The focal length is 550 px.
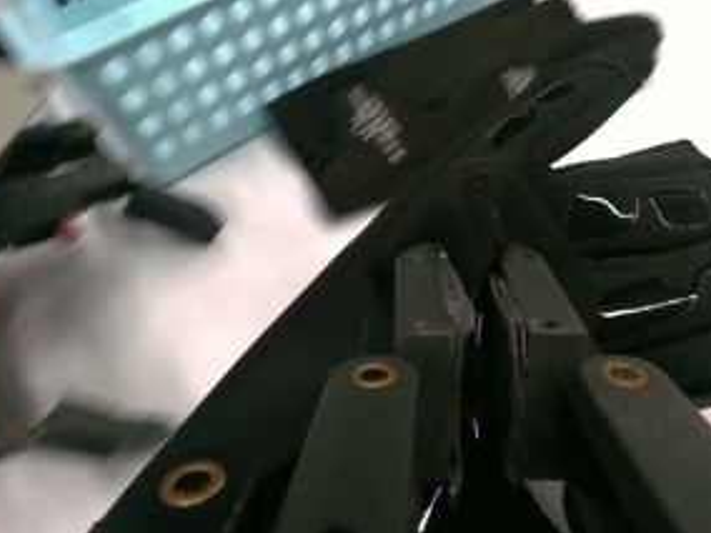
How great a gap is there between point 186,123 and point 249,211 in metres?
0.05

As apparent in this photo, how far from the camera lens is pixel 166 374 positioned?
23.4cm

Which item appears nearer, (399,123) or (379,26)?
(399,123)

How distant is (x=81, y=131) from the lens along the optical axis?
0.23m

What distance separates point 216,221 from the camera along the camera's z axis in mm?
252

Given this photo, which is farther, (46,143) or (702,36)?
(702,36)

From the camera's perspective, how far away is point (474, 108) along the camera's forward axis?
26.4 cm

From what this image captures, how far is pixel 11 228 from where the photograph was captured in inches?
8.26

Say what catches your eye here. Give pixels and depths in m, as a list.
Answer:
- basket [266, 18]: 0.255 m

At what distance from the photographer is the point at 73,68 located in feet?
0.74

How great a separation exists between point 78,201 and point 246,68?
0.10m

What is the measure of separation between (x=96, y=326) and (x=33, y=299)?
3.8 centimetres

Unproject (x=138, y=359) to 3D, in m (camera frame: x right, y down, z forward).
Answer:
(-0.090, 0.039, 0.240)

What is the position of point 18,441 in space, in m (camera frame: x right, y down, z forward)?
(-0.101, 0.053, 0.177)

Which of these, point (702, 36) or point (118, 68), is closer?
point (118, 68)

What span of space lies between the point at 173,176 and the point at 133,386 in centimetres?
11.0

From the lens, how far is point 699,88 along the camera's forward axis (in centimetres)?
26.3

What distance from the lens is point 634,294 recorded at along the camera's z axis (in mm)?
141
